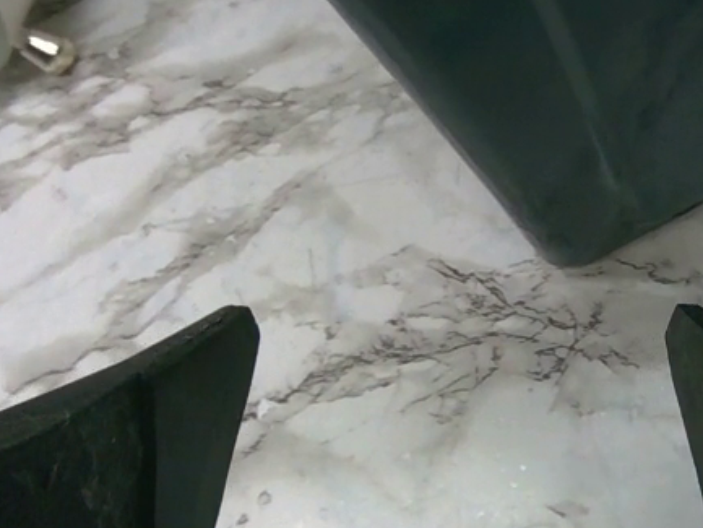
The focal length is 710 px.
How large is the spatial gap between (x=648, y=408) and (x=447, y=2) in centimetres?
16.7

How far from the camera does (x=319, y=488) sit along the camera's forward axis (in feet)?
0.94

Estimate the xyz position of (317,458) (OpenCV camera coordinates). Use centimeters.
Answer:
(-1.2, 7.8, 29.2)

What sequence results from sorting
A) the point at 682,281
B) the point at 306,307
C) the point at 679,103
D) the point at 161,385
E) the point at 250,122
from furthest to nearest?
the point at 250,122
the point at 306,307
the point at 682,281
the point at 679,103
the point at 161,385

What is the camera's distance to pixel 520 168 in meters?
0.19

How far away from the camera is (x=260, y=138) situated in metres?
0.39

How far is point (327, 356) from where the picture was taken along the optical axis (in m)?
0.31

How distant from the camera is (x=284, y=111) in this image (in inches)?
15.17

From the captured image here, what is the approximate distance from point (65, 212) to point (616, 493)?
13.38 inches

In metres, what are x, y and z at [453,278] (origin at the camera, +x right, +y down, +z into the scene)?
(0.043, 0.006, 0.295)

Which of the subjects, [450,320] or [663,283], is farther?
[450,320]

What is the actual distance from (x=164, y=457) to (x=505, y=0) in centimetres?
10.3

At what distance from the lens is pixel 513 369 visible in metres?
0.27

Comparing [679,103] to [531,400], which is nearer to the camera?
[679,103]

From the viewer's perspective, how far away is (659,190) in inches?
8.84

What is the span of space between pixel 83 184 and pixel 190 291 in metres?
0.12

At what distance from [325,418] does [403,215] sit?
0.308 feet

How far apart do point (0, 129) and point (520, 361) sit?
395 millimetres

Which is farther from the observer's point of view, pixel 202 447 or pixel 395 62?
pixel 395 62

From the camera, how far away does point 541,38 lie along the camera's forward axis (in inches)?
5.81

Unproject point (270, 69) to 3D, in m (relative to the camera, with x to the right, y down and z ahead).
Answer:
(-0.044, -0.109, 0.405)

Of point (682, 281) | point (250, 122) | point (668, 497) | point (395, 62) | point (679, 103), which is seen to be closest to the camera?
point (395, 62)

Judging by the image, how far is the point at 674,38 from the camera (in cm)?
15.9
